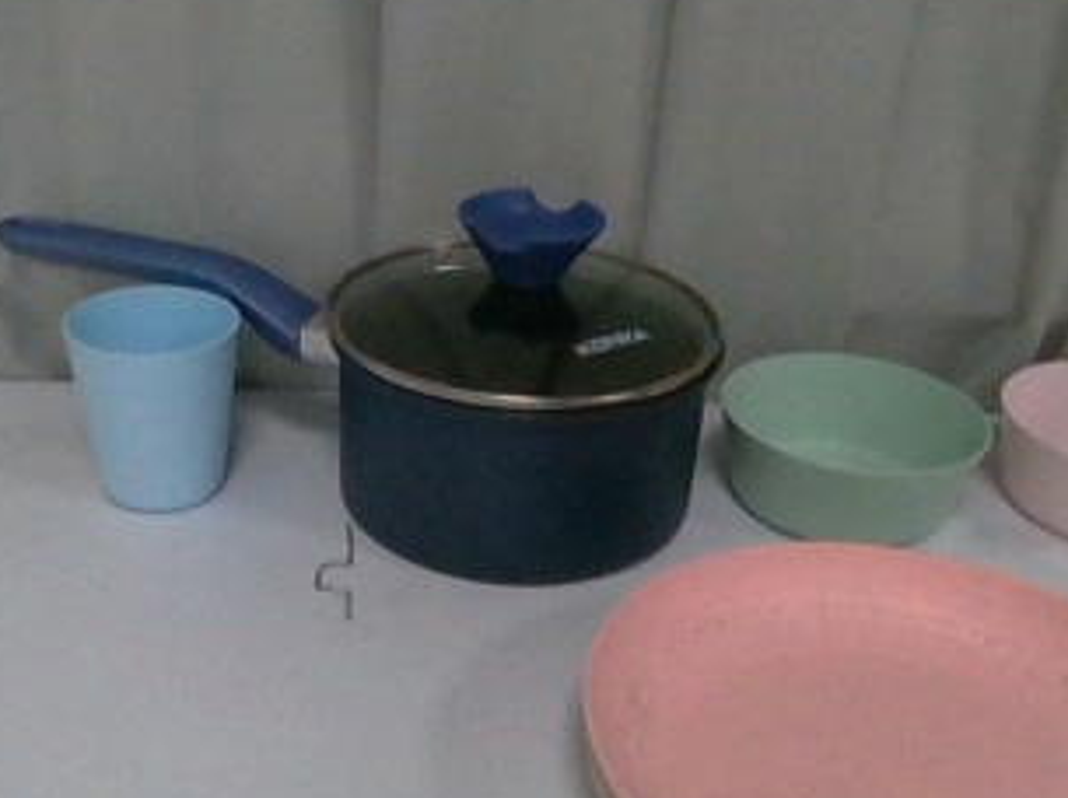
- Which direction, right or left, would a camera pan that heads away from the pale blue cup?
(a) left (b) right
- (b)
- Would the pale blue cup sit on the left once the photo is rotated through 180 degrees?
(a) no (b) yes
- (a)
